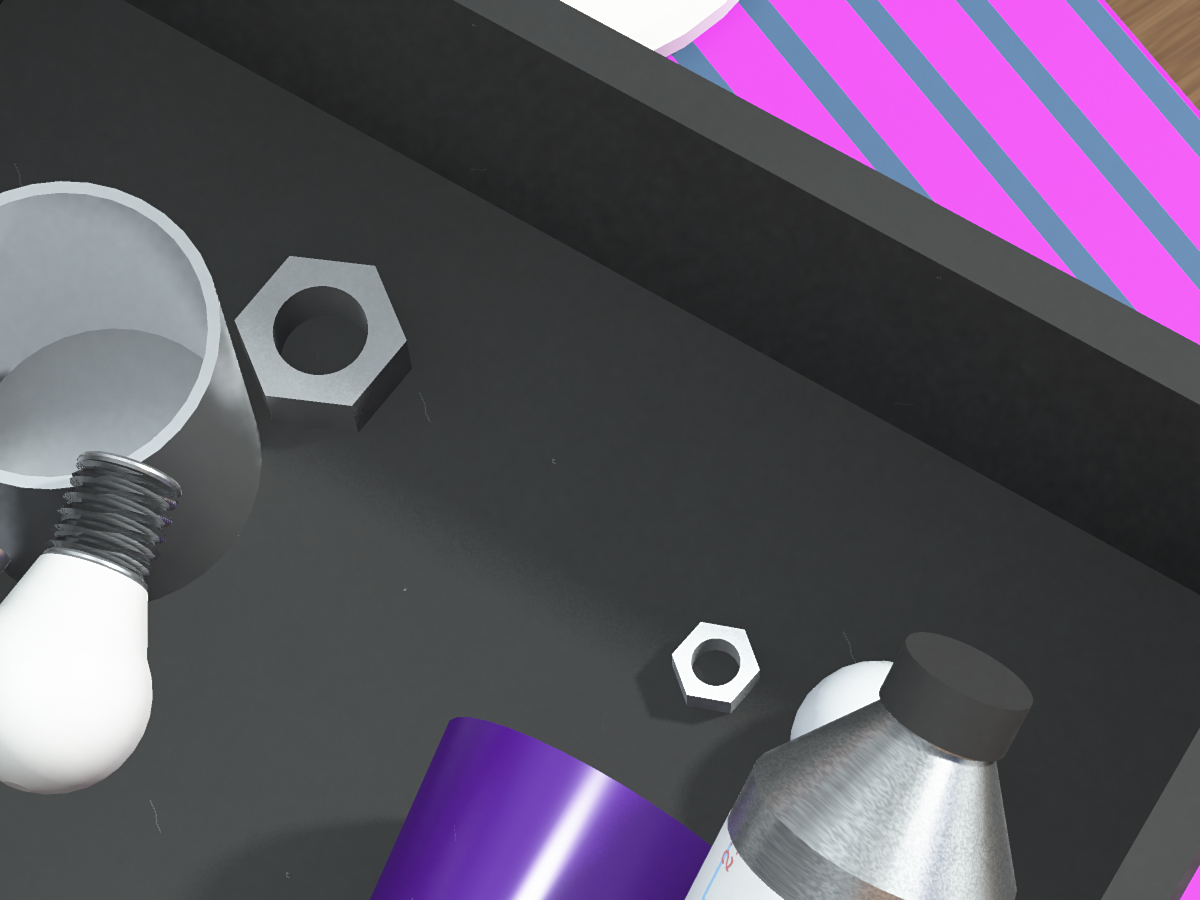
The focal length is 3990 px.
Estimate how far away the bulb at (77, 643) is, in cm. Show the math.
Actual size ≈ 7.8 cm
Opposite edges: (56, 793), (104, 452)
Apparent size = √((104 − 56)² + (793 − 452)²) = 344 px
Distance from the camera = focal length × actual size / apparent size = 3990 × 7.8 / 344 = 90.5 cm
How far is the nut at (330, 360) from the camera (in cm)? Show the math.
Actual size ≈ 4.8 cm
Opposite edges: (289, 256), (359, 430)
Apparent size = √((359 − 289)² + (430 − 256)²) = 188 px
Distance from the camera = focal length × actual size / apparent size = 3990 × 4.8 / 188 = 101.9 cm
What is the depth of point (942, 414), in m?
1.00
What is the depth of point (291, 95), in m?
1.06
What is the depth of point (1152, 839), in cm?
86.6
